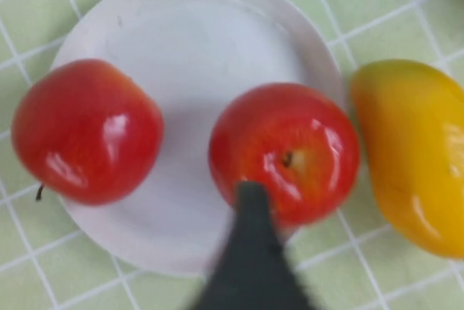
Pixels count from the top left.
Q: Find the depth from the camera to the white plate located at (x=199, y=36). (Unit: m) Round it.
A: 0.32 metres.
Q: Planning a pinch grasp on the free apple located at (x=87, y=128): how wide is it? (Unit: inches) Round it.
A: 3 inches wide.
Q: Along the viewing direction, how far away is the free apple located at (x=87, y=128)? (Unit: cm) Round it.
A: Roughly 25 centimetres.
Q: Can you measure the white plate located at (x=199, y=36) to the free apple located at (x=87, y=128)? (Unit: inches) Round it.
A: About 4 inches apart.
